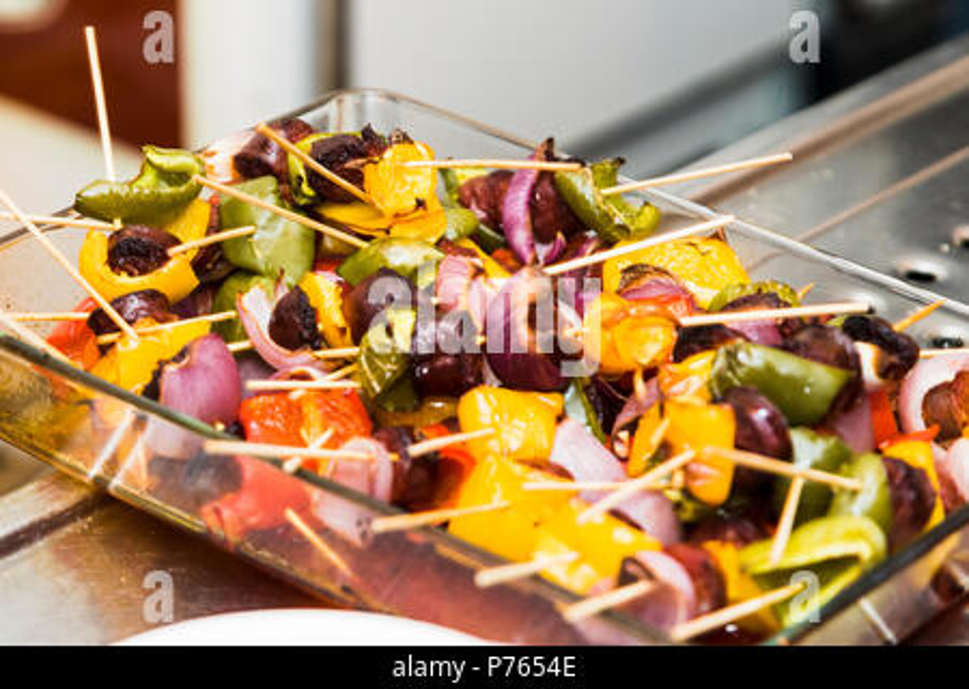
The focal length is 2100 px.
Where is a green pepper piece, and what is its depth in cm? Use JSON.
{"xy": [780, 380], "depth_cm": 81.9}
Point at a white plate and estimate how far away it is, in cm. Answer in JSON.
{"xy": [300, 629], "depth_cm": 75.5}
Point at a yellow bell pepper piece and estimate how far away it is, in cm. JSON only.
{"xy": [683, 265], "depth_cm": 95.3}
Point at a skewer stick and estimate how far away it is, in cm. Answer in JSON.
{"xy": [778, 313], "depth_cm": 85.1}
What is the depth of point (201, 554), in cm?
85.5
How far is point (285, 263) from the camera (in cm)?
94.3
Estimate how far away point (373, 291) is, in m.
0.874
